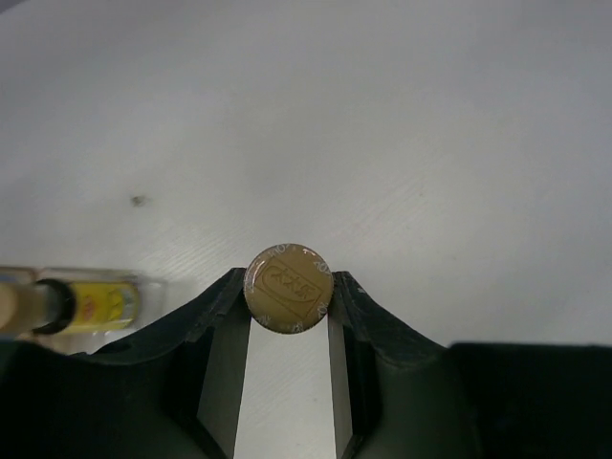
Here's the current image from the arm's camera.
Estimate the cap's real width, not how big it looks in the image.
2.8 cm.
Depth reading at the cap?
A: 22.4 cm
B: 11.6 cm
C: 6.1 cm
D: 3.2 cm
B: 11.6 cm
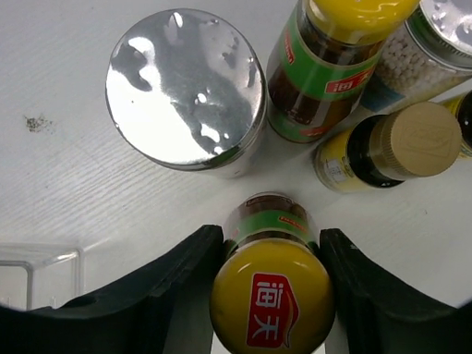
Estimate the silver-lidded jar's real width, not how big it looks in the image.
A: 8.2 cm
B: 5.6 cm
B: 5.6 cm
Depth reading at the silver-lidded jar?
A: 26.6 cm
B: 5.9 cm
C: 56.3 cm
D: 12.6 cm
D: 12.6 cm
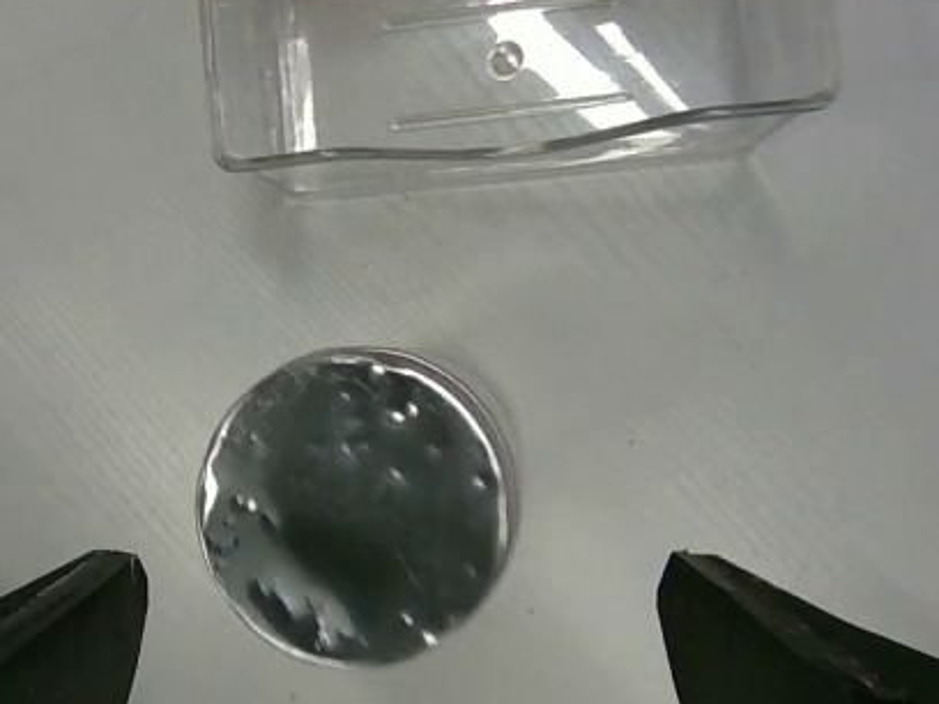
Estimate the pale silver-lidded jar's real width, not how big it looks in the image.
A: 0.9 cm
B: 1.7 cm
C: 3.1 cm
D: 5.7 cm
D: 5.7 cm
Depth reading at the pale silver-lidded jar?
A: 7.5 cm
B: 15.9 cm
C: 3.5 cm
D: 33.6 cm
B: 15.9 cm
